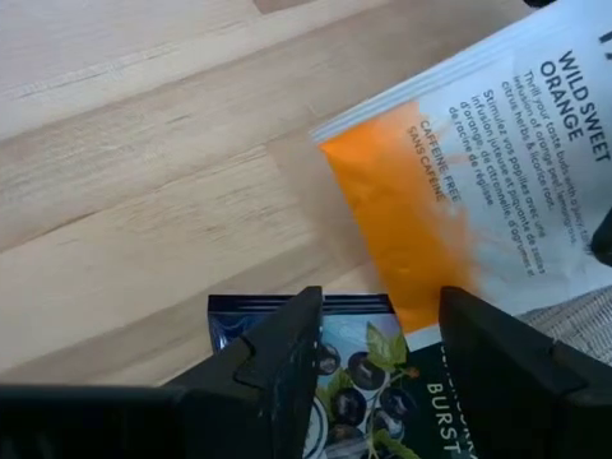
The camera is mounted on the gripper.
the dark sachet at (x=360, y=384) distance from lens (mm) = 107
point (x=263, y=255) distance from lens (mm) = 118
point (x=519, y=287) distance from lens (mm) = 97
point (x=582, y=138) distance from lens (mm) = 86
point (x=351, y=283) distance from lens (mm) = 119
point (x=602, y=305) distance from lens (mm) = 130
